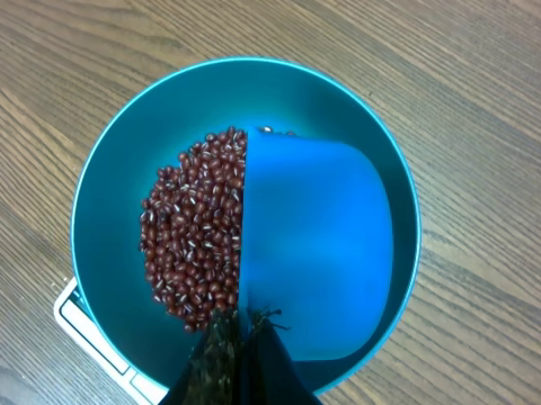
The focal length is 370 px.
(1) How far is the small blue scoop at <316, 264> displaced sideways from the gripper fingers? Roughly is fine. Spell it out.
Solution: Two centimetres to the right
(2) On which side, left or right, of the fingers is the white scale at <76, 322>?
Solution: Left
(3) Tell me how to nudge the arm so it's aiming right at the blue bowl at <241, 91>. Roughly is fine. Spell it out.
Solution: One centimetre to the left and four centimetres up
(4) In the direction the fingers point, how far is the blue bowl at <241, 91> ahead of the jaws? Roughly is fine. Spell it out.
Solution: Fourteen centimetres
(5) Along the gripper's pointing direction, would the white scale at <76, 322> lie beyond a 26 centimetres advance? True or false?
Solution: False
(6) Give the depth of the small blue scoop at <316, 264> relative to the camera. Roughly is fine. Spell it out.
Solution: Ten centimetres
